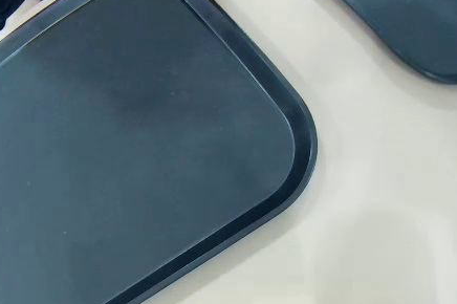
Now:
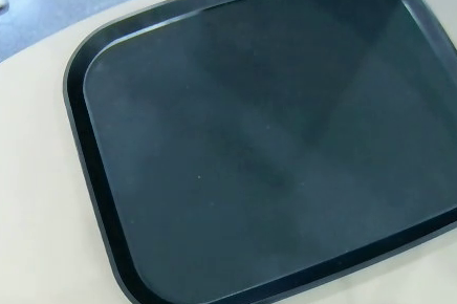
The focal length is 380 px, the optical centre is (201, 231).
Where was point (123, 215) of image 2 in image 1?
out of view
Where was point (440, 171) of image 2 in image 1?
[223, 170]
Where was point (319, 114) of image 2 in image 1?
[73, 153]
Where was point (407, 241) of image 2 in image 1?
[179, 267]
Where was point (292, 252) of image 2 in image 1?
[66, 302]
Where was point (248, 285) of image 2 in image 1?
out of view
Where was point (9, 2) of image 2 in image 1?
out of view
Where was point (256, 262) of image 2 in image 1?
out of view
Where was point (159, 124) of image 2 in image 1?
out of view
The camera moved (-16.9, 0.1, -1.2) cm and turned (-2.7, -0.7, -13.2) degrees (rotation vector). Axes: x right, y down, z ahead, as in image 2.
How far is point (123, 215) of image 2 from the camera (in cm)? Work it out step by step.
Same point in image 1: out of view, so can't triangulate
Depth by eye ≈ 28.7 cm
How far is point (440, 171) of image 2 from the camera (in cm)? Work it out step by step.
Same point in image 1: (223, 170)
Lens distortion: too large to triangulate
Depth by eye ≈ 26.7 cm
